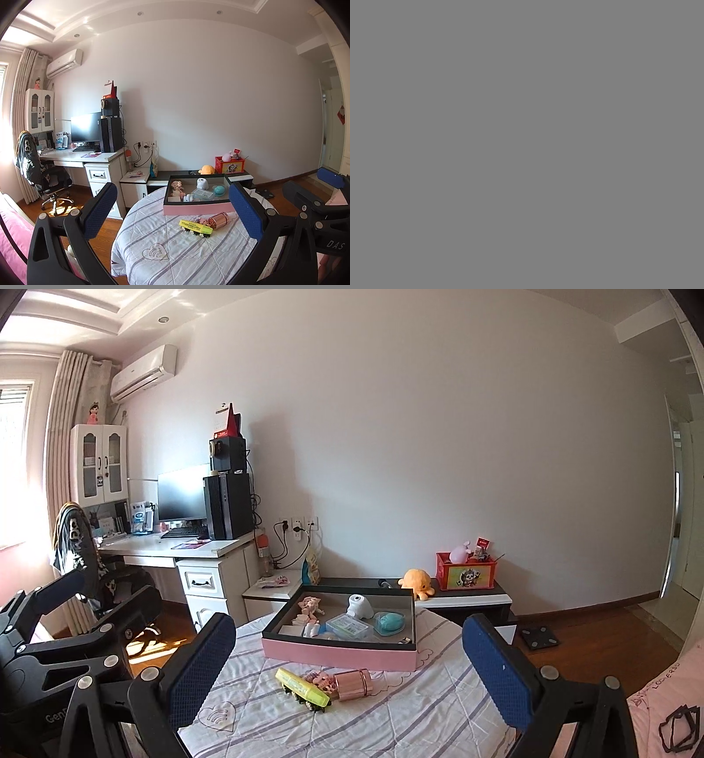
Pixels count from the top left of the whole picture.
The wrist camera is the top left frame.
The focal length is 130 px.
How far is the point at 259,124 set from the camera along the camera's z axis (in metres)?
1.574

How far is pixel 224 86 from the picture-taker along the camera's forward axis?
1.521 metres

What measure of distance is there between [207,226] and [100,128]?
1338mm

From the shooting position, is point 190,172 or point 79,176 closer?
point 190,172

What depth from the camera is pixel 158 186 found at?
52.89 inches

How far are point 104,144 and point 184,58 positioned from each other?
142.4 centimetres

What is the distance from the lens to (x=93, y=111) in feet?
5.286

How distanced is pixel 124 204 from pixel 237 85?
2042 millimetres

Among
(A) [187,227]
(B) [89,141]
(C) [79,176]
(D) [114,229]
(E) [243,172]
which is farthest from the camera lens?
(C) [79,176]

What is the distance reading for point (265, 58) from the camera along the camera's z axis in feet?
4.623

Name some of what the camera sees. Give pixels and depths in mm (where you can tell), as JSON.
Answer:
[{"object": "clear plastic case", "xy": [202, 194]}, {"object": "pink-sided box", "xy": [197, 209], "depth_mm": 424}, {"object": "striped quilt", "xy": [153, 263]}, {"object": "rose-gold metal cylinder", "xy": [219, 220], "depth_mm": 341}, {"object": "small figurine", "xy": [177, 187], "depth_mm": 575}, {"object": "small pink trinket", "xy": [202, 221], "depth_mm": 365}]

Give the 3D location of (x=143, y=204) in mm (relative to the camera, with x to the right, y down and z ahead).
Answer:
(-113, 244, 496)

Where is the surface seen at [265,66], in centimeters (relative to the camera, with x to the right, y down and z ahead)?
(144.6, -119.4, 143.3)

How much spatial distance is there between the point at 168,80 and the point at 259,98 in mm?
1266

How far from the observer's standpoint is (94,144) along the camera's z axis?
1574 millimetres

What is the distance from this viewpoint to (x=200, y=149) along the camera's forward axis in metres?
1.649

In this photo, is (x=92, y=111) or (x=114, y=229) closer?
(x=114, y=229)

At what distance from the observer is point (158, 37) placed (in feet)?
4.708
